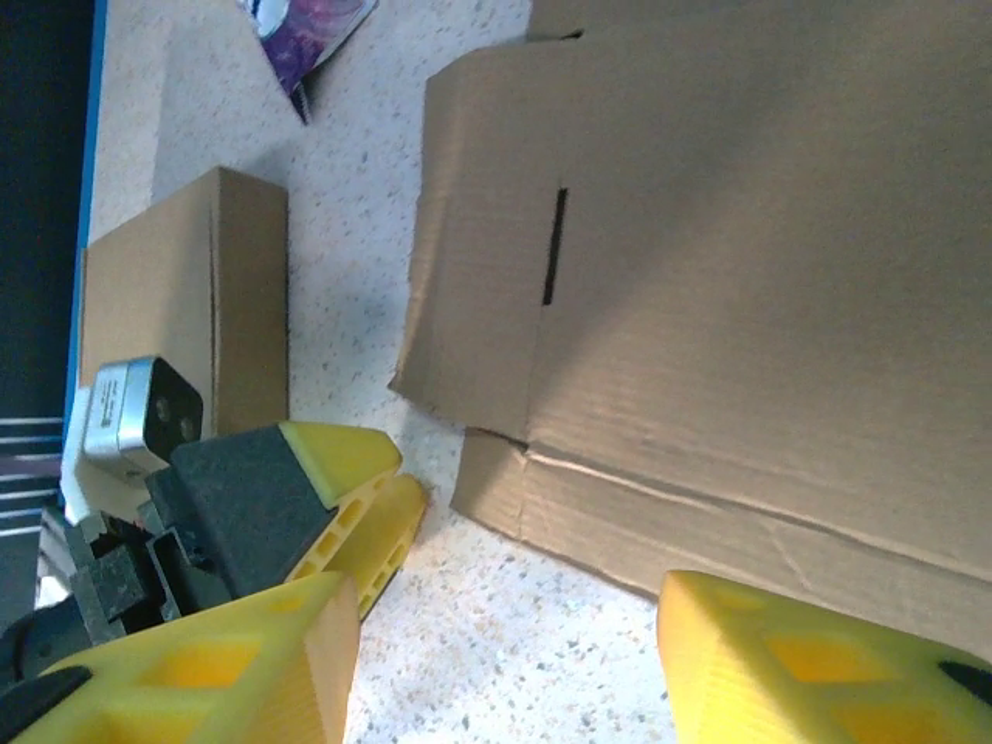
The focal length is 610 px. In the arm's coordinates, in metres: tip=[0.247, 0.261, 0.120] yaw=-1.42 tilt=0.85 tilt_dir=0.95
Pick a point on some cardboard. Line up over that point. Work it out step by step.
Cardboard: at (701, 275)
Going straight down, the gripper lands at: (741, 520)
Offset right in the image ~ -0.008 m
Offset up in the image ~ 0.074 m
Image right, in the arm's axes = (cos(yaw), sin(yaw)) = (cos(-1.42), sin(-1.42)) = (0.150, -0.989)
Image up, in the arm's axes = (-sin(yaw), cos(yaw)) = (0.989, 0.150)
Move = offset right * image right + offset up * image up = -0.008 * (0.150, -0.989) + 0.074 * (0.989, 0.150) = (0.072, 0.019) m
Goal = tip + move = (0.247, 0.261) + (0.072, 0.019) = (0.319, 0.280) m
Distance to move = sqrt(0.072**2 + 0.019**2) = 0.074 m
Already lined up (within 0.02 m)? 0.074 >= 0.02, so no
